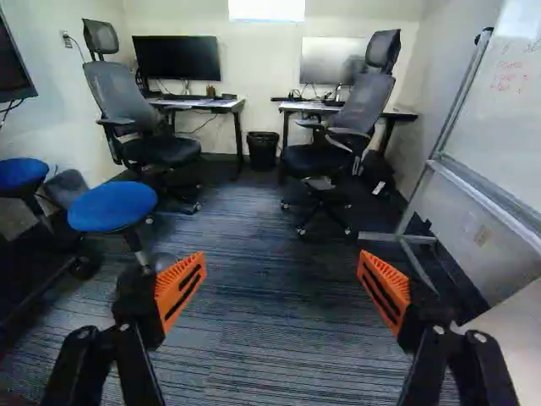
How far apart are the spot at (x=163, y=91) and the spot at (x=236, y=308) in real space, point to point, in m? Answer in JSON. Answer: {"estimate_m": 2.51}
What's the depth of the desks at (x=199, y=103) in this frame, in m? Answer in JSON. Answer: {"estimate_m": 1.89}
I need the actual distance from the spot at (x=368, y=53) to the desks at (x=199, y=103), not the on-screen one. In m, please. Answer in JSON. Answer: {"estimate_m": 1.47}
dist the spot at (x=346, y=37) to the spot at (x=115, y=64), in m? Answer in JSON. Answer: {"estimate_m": 1.87}
